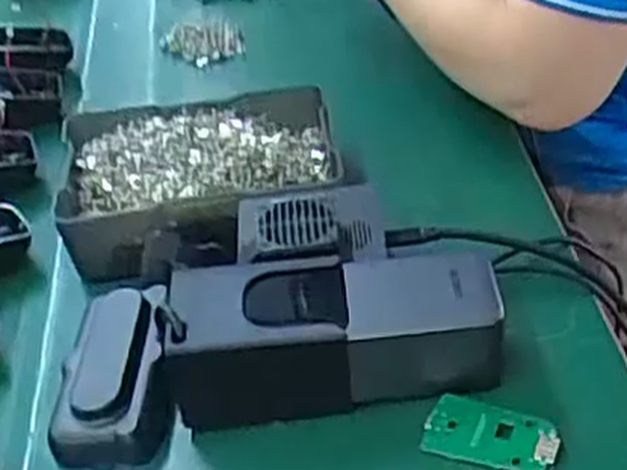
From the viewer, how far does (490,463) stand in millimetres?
412

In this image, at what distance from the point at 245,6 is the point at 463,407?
0.52 m

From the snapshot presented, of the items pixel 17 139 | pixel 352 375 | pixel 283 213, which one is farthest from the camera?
pixel 17 139

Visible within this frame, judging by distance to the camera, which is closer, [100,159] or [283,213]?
[283,213]

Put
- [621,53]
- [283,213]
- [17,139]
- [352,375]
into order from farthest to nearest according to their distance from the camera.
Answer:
[17,139] → [621,53] → [283,213] → [352,375]

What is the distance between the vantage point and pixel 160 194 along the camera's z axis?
22.17 inches

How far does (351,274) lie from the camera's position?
0.45m

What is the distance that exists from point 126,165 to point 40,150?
0.383ft

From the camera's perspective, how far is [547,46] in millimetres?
570

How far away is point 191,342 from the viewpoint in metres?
0.42

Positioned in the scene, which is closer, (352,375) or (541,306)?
(352,375)

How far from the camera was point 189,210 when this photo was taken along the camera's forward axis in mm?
537

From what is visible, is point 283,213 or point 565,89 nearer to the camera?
point 283,213

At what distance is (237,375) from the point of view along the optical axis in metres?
0.43

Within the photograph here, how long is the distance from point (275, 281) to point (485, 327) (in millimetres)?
104

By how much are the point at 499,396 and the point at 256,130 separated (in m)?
0.25

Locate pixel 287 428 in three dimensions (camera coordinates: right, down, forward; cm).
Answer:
(-1.2, 9.5, 45.2)

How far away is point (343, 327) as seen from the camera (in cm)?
42.2

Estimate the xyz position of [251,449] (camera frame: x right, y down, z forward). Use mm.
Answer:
(-29, 104, 447)

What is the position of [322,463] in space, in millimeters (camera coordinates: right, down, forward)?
(4, 110, 439)

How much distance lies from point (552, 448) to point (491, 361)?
55 millimetres

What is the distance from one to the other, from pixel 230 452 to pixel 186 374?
4.8 centimetres

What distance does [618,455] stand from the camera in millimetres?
401
